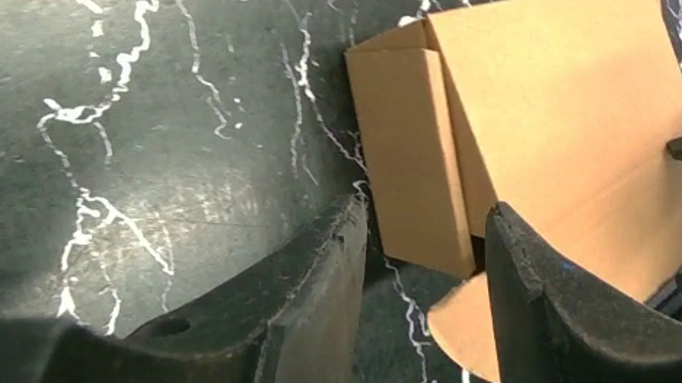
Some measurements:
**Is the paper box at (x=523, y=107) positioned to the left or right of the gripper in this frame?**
right

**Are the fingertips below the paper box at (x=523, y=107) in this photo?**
yes

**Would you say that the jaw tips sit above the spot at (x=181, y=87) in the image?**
no

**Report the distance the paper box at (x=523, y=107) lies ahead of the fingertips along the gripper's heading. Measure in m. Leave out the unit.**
0.086

